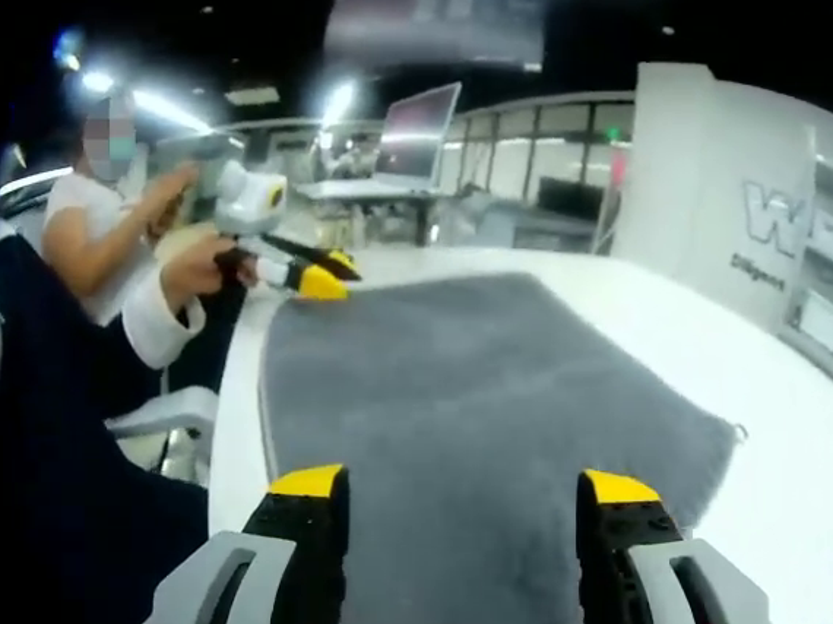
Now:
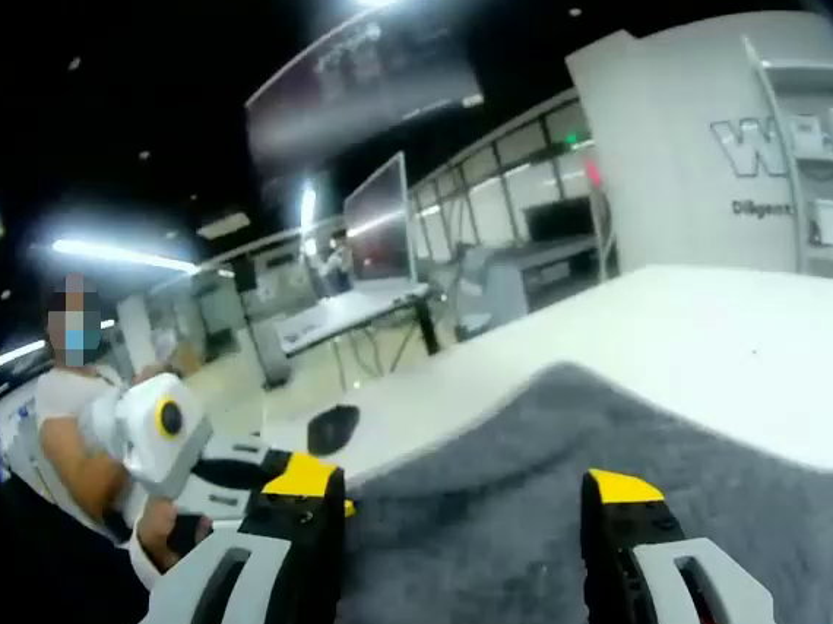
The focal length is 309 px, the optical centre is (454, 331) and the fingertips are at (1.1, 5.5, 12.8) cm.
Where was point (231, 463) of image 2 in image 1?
[284, 241]
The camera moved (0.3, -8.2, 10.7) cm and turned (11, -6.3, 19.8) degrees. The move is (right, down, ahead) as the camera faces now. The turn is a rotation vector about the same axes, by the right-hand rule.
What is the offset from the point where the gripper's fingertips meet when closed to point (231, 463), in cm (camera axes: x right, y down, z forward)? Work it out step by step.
In image 1: (284, 241)
Lens distortion: too large to triangulate
Depth ≈ 16.6 cm
Right of the camera ≈ -16.2 cm
Down from the camera ≈ 9.7 cm
From the fingertips = (right, down, depth) − fingertips = (-16.2, 9.7, 16.6) − (1.1, 5.5, 12.8) = (-17.3, 4.2, 3.8) cm
Between the fingers? no
